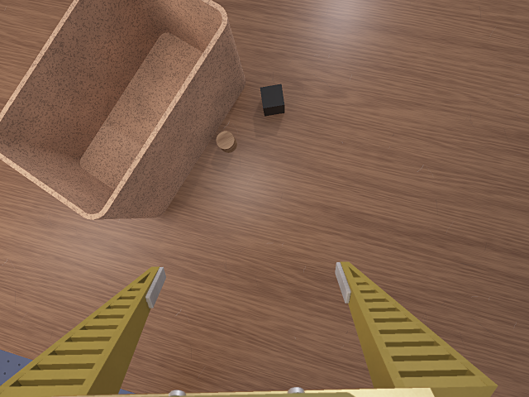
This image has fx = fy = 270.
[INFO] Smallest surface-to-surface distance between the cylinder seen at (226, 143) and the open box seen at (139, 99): 0.5 in
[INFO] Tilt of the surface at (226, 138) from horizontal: 0°
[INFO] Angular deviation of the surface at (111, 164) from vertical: 90°
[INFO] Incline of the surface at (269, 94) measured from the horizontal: 0°
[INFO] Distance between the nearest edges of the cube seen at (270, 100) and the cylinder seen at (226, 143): 2.2 in
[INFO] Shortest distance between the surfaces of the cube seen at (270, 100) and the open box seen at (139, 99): 1.2 in
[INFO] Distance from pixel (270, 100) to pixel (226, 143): 3.4 in
